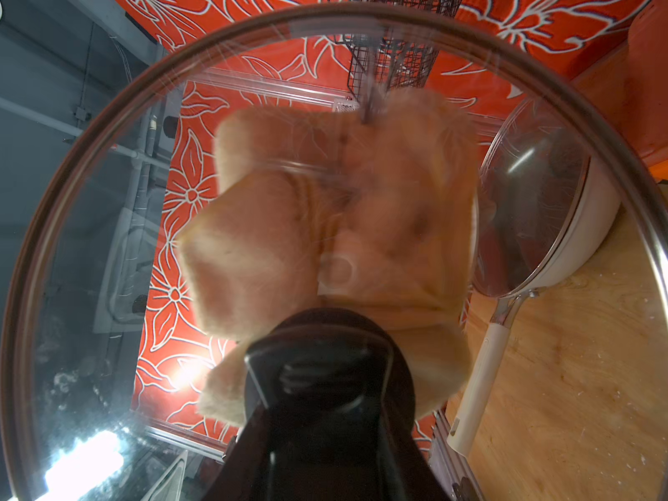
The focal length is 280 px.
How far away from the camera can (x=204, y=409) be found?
108 mm

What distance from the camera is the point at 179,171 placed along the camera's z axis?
2.822 ft

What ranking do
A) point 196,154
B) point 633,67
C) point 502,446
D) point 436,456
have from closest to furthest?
point 633,67
point 502,446
point 436,456
point 196,154

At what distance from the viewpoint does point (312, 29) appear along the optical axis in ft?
0.404

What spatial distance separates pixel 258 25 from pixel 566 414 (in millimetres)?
522

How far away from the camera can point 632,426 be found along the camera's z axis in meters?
0.301

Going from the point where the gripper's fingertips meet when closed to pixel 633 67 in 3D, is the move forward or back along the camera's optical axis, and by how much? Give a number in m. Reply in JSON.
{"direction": "forward", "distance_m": 0.219}

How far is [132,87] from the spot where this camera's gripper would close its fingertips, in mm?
157

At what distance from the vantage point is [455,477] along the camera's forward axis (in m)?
0.624

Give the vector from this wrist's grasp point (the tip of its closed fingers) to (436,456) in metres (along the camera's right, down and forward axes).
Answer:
(0.269, 0.452, 0.655)

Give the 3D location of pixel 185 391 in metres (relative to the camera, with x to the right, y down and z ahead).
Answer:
(-0.470, 0.413, 0.877)

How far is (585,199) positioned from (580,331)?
0.177 metres

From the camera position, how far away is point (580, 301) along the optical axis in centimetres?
39.8

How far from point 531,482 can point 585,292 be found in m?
0.266

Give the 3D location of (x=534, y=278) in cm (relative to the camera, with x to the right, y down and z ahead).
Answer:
(25.3, 3.2, 36.3)

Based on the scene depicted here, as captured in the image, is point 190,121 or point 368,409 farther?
point 190,121

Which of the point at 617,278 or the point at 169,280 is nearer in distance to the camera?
the point at 617,278

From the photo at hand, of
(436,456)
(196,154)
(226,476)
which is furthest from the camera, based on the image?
(196,154)

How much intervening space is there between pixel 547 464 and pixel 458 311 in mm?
439

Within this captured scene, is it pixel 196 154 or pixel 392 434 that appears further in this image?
pixel 196 154

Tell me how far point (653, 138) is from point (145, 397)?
49.23 inches

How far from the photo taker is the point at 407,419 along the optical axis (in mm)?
93

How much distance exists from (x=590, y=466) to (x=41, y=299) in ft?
1.711

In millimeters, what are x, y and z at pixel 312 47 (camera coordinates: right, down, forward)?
(-50, -433, 630)

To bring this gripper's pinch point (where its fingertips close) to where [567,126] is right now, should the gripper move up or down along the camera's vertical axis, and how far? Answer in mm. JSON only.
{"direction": "up", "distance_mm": 98}

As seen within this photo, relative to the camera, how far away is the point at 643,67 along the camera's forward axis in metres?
0.303

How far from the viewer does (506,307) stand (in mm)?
423
